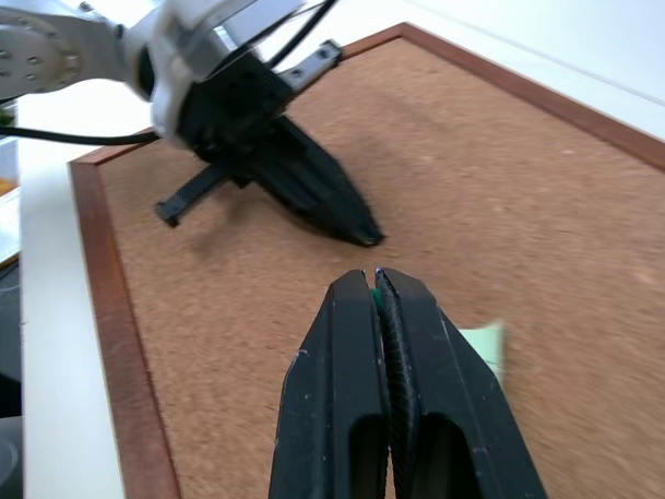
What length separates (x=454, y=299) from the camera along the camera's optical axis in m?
0.18

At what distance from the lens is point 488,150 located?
0.797 ft

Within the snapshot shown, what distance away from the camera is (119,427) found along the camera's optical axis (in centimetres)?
16.8

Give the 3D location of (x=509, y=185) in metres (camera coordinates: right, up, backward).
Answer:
(0.092, 0.033, -0.223)

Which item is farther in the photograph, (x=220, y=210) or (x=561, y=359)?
(x=220, y=210)

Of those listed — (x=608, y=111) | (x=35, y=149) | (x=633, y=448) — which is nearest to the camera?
(x=633, y=448)

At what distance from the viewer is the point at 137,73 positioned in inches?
8.92

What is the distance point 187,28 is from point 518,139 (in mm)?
185

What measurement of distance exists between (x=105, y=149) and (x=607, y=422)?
0.33m

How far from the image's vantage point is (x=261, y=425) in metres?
0.16

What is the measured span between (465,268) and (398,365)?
0.13 meters

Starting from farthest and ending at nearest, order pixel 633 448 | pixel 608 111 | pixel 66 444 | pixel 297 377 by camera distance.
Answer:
pixel 608 111, pixel 66 444, pixel 633 448, pixel 297 377

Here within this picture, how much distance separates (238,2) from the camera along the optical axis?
14.5 cm

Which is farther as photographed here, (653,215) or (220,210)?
(220,210)

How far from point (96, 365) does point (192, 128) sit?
0.12 metres

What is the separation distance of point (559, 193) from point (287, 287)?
0.465 ft

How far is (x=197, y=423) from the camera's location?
166 mm

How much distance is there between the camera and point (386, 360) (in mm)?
75

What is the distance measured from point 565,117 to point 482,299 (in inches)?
5.56

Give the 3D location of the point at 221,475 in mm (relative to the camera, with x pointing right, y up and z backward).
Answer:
(-40, -81, -153)

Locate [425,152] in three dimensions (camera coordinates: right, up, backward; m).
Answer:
(0.054, 0.057, -0.250)

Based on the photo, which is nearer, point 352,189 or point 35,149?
point 352,189

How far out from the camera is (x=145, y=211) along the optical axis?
256 mm
